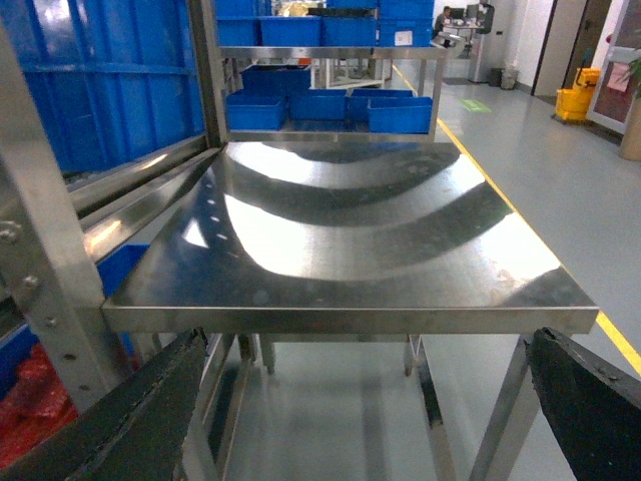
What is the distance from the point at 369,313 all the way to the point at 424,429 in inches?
35.91

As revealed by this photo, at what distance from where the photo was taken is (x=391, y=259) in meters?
0.521

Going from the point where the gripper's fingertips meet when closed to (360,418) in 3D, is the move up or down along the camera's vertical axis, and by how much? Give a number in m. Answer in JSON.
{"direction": "down", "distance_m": 0.488}

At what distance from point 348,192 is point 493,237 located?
0.263m

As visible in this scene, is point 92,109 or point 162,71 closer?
point 92,109

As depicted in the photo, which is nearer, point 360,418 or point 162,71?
point 162,71

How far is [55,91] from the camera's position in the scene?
641mm

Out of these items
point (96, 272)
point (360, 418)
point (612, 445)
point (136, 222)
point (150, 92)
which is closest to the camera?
point (612, 445)

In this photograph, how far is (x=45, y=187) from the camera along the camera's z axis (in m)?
0.353

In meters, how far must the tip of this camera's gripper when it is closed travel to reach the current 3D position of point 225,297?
0.374

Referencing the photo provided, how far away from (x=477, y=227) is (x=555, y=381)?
53.3 cm

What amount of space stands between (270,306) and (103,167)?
459mm

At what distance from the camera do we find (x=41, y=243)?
350 millimetres

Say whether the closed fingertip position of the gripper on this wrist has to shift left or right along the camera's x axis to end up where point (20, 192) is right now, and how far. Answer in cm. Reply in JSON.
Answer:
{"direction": "left", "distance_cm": 25.9}

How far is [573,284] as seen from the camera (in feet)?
1.521

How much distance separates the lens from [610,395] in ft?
0.248

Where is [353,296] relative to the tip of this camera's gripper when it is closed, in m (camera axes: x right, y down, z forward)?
(0.020, 0.029, 0.352)

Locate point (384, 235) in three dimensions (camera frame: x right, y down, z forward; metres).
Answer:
(0.081, -0.020, 0.575)

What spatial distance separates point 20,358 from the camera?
0.870 meters

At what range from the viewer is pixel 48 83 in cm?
63.6

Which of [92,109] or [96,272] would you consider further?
[92,109]

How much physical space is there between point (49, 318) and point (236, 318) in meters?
0.179

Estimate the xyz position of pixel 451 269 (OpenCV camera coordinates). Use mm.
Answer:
(153, 24, 497)

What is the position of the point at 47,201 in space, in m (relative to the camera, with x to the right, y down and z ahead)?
(-0.248, -0.043, 0.355)

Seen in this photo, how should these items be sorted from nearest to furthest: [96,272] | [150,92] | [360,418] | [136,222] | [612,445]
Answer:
[612,445] → [96,272] → [136,222] → [150,92] → [360,418]

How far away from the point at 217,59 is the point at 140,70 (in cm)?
22.2

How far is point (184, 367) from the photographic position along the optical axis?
8.6 cm
